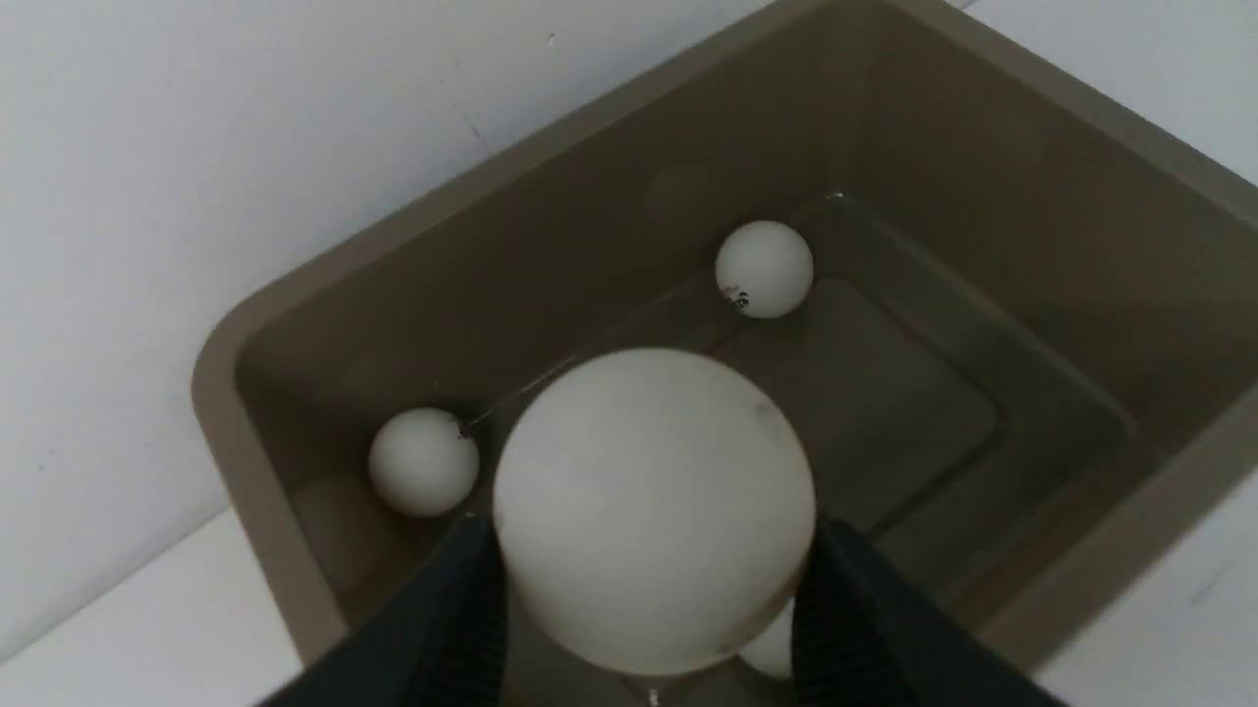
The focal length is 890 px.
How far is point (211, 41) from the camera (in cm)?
25.0
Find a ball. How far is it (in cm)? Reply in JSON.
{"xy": [767, 256], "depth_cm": 35.0}
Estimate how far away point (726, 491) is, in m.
0.104
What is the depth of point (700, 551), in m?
0.102
